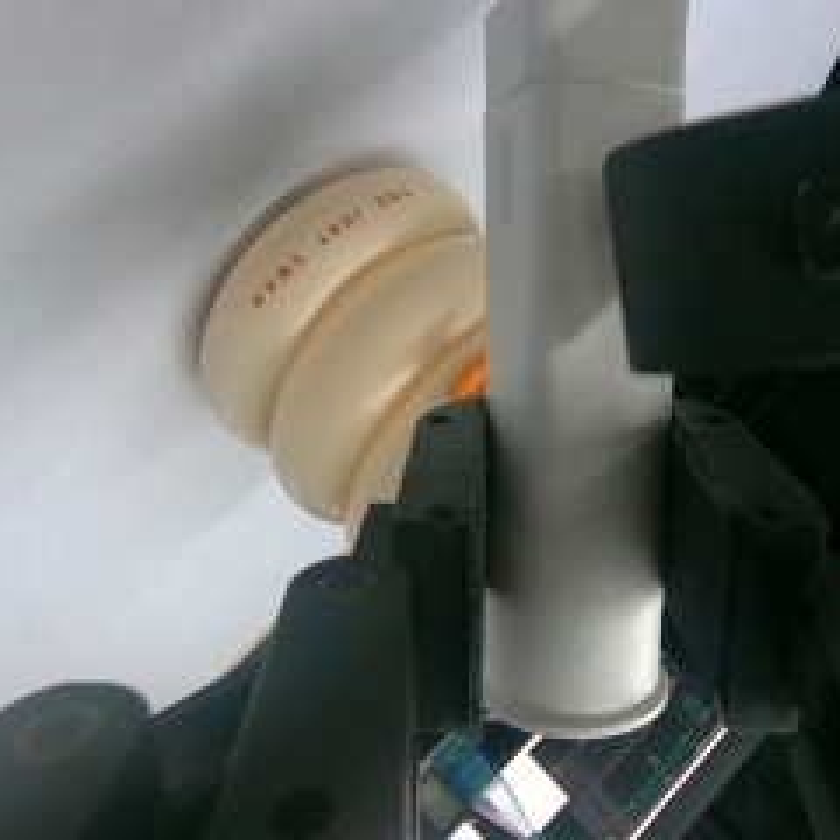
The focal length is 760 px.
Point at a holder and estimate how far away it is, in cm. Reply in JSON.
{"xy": [341, 351], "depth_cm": 18.9}
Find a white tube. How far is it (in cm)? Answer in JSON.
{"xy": [579, 435], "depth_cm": 8.3}
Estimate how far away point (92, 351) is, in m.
0.19
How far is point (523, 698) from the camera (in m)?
0.09
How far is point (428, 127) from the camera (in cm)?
23.4
